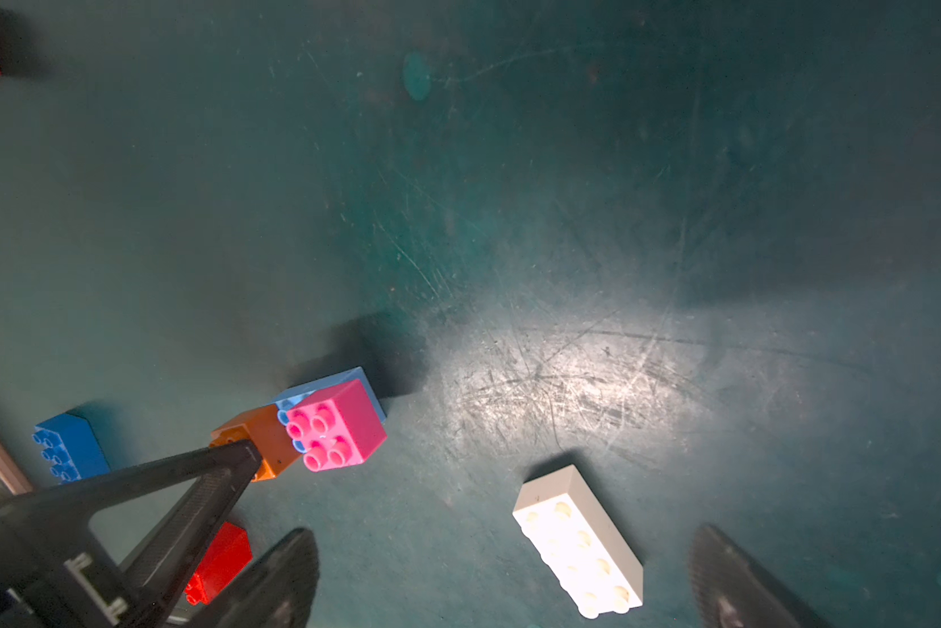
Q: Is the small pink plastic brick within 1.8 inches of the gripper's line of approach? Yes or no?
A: no
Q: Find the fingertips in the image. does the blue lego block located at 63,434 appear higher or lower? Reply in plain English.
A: In the image, the blue lego block located at 63,434 appears higher than the fingertips.
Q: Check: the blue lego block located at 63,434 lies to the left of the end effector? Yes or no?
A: yes
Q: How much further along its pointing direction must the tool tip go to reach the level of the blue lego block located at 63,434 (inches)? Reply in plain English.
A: The blue lego block located at 63,434 lies ahead of the gripper tips, along the gripper axis, by 7.4 inches.
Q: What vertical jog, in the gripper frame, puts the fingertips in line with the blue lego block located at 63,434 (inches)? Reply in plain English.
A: The TCP, moving up or down in the gripper frame to center on the blue lego block located at 63,434, needs to go 4.9 inches down.
